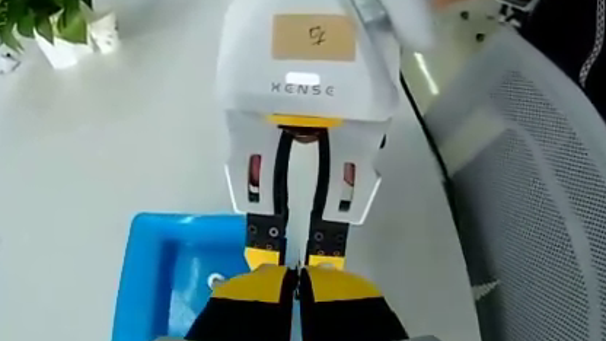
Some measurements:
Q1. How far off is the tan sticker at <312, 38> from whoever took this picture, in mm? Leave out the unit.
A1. 91

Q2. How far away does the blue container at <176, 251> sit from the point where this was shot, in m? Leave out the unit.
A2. 0.265

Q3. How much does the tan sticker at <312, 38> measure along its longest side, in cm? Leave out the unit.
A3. 2.6

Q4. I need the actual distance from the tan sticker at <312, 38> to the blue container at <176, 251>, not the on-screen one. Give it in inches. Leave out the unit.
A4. 10.1

